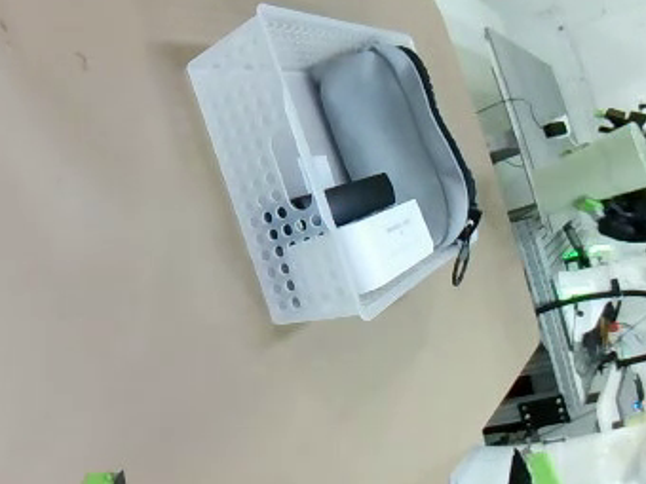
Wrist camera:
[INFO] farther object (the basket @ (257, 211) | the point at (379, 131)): point at (379, 131)
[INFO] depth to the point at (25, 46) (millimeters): 345
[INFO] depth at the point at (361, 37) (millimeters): 587
